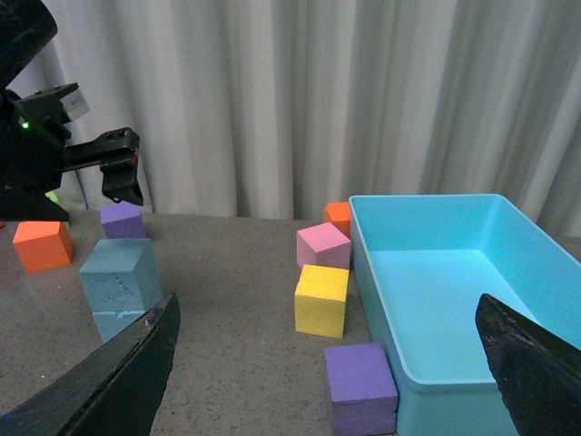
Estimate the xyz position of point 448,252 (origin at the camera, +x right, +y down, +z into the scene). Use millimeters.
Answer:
(260, 49, 593)

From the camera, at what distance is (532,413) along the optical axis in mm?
80

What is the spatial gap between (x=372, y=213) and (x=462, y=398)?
317 mm

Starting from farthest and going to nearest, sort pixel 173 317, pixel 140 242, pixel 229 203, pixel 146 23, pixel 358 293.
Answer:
pixel 229 203 → pixel 146 23 → pixel 358 293 → pixel 140 242 → pixel 173 317

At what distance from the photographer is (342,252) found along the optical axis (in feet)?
1.693

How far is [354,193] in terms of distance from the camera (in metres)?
0.708

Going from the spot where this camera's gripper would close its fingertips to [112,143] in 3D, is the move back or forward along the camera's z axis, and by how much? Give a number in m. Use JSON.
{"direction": "forward", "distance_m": 0.221}

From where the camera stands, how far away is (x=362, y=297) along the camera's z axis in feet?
1.567

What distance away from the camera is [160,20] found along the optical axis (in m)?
0.536

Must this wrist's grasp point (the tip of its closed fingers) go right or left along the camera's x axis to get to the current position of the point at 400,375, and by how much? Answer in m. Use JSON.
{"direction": "right", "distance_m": 0.085}

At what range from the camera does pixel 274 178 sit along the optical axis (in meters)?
0.658

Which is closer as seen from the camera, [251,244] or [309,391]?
[309,391]

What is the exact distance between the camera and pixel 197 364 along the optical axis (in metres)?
0.410

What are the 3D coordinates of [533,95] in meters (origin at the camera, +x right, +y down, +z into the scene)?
(0.393, -0.205, 0.581)

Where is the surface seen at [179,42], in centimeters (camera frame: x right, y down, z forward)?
(-16.9, -27.3, 54.3)

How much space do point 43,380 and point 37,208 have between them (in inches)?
8.43

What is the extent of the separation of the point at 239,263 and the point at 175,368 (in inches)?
7.88

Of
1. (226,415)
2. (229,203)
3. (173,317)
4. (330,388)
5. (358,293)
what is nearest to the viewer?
(173,317)

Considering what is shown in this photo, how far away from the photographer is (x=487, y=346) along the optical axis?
0.095m

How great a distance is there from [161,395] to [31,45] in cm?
27.6

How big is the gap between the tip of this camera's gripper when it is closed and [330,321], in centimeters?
34.4

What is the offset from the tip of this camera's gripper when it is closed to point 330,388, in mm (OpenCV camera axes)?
(28, 125, 220)

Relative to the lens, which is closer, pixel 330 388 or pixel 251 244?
pixel 330 388

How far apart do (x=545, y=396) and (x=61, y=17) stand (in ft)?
2.234

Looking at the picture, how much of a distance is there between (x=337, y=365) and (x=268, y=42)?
0.457m

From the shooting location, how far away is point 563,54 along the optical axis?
545 mm

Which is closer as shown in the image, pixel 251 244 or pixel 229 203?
pixel 251 244
